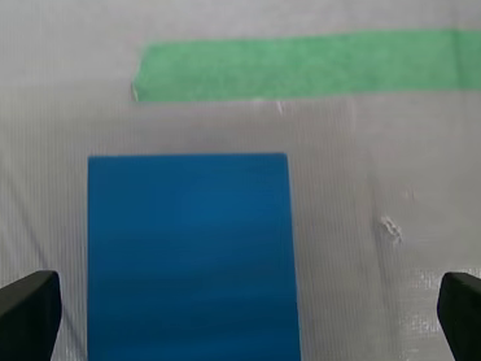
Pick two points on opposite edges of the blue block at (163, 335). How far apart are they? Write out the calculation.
True size ≈ 3.9 cm
Opposite edges: (88, 335), (298, 335)
Size in pixels = 298 - 88 = 210 px
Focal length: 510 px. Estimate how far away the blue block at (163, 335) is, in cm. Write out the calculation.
Distance from the camera = focal length * true size / size in pixels = 510 * 3.9 / 210 = 9.5 cm
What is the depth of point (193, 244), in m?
0.098
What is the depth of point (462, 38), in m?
0.151
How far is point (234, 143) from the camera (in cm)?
14.3
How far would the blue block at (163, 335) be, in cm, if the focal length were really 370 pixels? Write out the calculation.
Distance from the camera = focal length * true size / size in pixels = 370 * 3.9 / 210 = 6.9 cm
